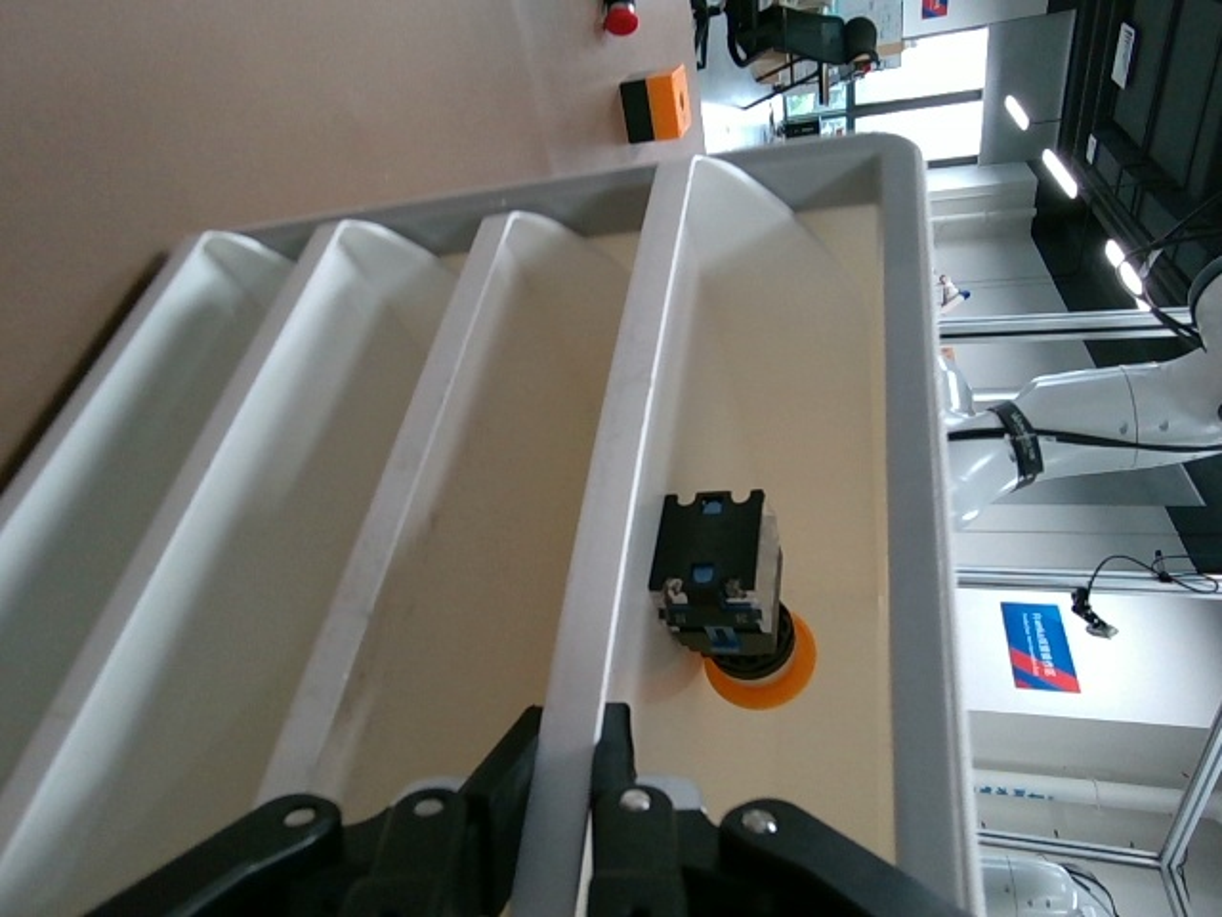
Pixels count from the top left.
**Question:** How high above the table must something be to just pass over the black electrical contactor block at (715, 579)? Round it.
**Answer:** 24 centimetres

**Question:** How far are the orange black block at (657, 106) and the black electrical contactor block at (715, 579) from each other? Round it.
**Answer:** 81 centimetres

